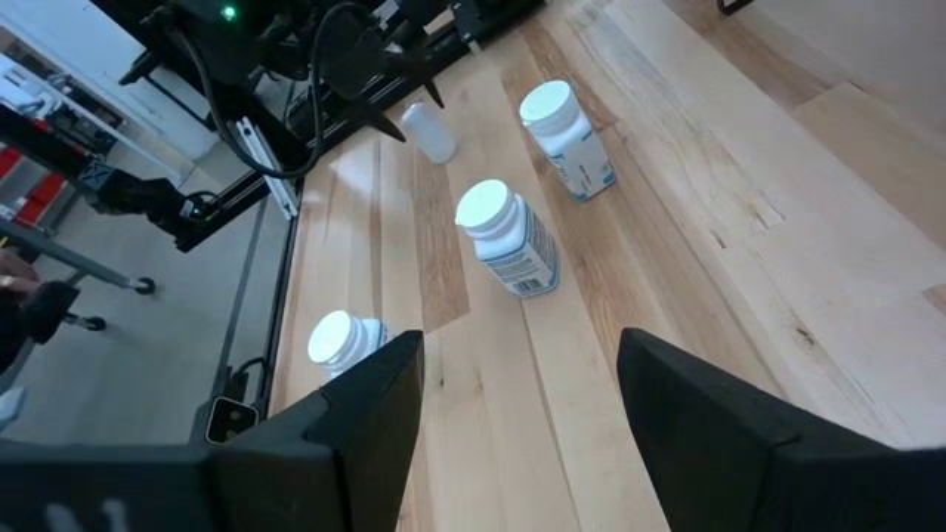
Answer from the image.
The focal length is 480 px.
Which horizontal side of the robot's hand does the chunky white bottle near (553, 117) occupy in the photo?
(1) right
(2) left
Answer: 1
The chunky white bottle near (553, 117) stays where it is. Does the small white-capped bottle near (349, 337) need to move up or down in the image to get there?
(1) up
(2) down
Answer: 1
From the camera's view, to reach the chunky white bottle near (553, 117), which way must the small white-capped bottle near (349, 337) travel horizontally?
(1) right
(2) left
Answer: 1
